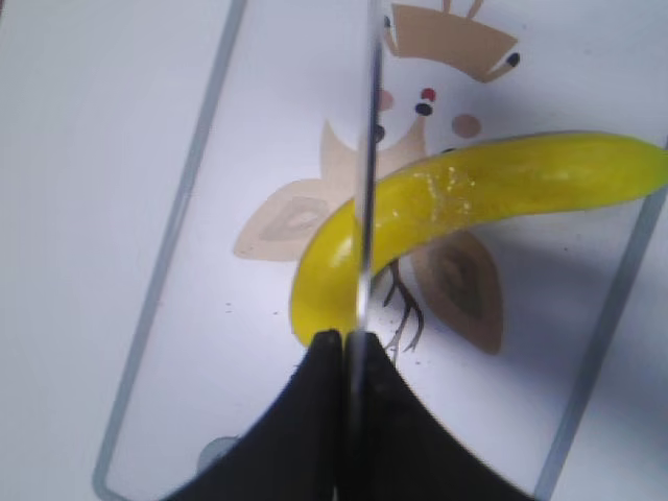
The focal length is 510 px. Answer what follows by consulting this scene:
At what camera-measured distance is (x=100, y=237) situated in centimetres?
30.0

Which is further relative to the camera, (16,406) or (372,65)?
(16,406)

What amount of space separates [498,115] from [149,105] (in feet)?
0.609

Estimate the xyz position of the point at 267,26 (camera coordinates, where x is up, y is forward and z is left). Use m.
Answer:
(0.107, 0.265, 0.035)

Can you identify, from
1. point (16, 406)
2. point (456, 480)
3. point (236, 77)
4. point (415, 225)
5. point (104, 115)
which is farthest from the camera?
point (16, 406)

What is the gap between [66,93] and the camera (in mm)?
296

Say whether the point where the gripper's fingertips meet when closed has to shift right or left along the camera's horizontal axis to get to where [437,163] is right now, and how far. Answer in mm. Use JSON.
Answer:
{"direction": "right", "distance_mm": 43}

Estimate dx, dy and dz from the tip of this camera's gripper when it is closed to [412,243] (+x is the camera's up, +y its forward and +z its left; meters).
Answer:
(0.029, 0.106, -0.031)

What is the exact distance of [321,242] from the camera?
23.8cm

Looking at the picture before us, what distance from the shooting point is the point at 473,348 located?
0.255 m

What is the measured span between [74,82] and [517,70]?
0.786 ft

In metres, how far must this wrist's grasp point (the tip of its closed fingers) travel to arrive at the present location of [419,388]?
0.155

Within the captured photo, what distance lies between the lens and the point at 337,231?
23.5 cm

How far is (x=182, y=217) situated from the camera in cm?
28.5

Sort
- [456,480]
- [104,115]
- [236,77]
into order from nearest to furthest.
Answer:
[456,480], [236,77], [104,115]

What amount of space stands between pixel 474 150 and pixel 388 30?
2.97 inches

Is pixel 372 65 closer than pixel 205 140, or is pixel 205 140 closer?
pixel 372 65

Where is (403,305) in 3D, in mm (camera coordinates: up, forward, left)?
(-35, 260, -34)

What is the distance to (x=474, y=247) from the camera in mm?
250

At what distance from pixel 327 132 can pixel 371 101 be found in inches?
1.06

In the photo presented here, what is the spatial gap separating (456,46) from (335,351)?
18.9cm

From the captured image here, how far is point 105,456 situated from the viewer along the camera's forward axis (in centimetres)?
31.0

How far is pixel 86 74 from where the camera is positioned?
0.959 ft

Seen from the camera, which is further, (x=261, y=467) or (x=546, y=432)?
(x=546, y=432)

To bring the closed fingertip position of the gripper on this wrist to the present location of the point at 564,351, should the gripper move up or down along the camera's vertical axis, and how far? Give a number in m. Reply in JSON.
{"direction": "down", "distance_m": 0.023}

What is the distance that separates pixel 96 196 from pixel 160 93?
71mm

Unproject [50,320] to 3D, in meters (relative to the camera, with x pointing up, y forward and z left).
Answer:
(-0.052, 0.313, 0.173)
